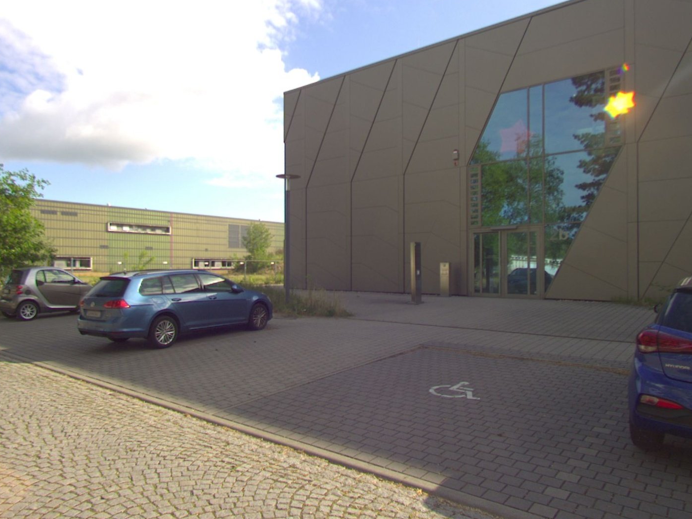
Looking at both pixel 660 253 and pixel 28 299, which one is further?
pixel 660 253

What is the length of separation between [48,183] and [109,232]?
5931 cm

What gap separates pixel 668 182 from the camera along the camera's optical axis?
15565 millimetres

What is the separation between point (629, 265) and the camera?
633 inches

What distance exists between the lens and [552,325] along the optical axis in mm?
11521

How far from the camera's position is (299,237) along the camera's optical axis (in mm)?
24353

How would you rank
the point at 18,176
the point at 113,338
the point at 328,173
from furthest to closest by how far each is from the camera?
the point at 328,173, the point at 18,176, the point at 113,338

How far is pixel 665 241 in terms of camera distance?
15.6m

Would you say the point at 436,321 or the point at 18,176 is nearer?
the point at 436,321

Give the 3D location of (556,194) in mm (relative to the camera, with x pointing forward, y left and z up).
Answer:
(44038, -18149, 5510)

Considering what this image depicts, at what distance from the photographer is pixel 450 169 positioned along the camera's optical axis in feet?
64.7

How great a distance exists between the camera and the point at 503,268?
18455 millimetres

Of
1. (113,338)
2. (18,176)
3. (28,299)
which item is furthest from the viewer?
(18,176)

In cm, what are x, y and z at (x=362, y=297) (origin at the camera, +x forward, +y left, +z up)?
(1997, -66, -149)

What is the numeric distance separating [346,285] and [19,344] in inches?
569

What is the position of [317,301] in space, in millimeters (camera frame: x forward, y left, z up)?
(14524, 845, -1212)

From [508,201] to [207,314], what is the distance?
37.3 meters

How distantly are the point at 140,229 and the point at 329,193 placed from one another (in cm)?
6151

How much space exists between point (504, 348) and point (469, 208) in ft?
36.6

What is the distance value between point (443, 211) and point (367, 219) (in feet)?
12.1

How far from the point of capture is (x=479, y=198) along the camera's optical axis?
749 inches

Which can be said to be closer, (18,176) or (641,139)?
(641,139)

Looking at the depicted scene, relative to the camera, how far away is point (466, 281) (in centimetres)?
1926
